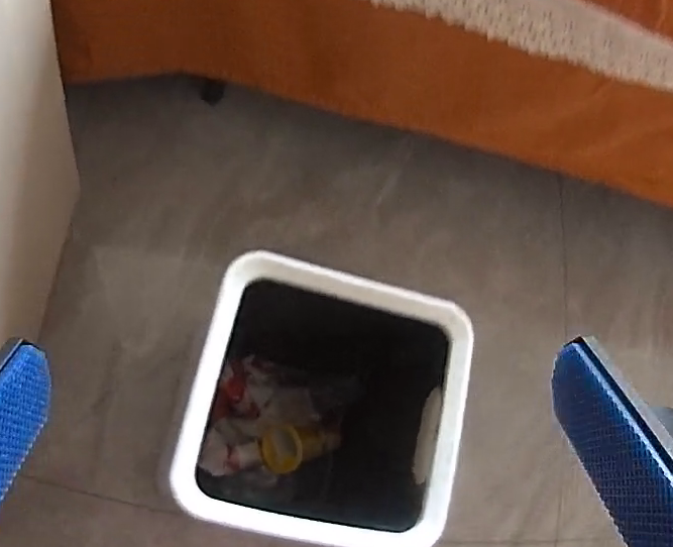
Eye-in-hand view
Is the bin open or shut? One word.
Open

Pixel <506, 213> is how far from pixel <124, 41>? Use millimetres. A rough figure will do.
Best guess: 608 millimeters.

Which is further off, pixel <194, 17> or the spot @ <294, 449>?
The farther one is the spot @ <294, 449>.

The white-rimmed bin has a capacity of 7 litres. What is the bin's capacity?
The bin's capacity is 7 litres.

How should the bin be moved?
Grip it firmly by the rim and keep it upright so nothing spills.

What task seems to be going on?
Putting trash in a bin

